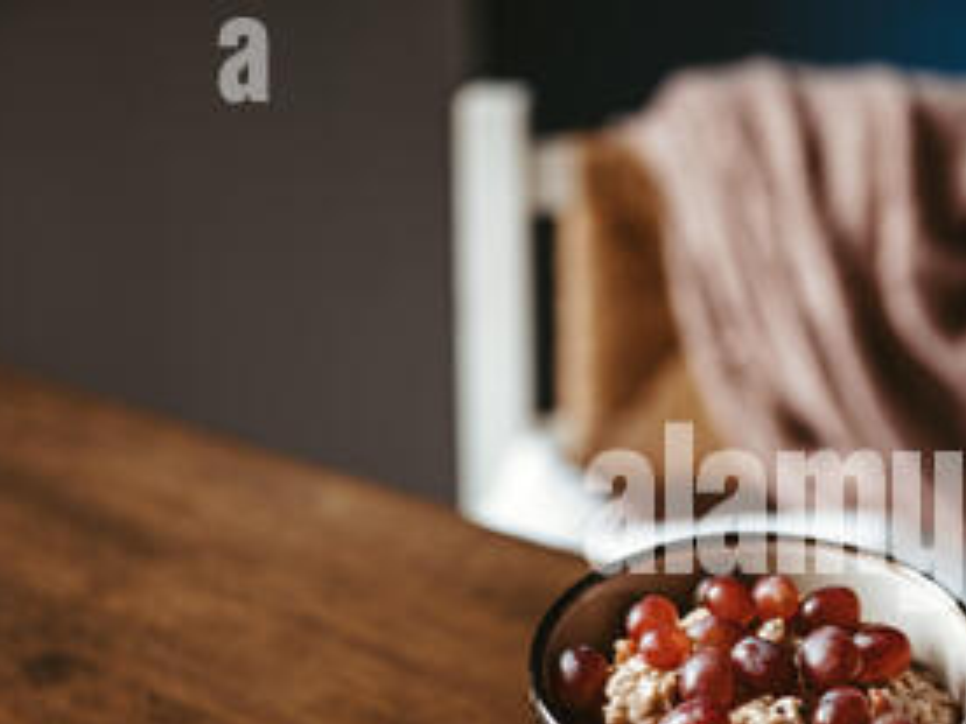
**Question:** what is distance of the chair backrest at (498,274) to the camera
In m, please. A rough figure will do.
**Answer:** 1.6

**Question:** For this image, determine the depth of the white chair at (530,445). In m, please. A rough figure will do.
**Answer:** 1.5

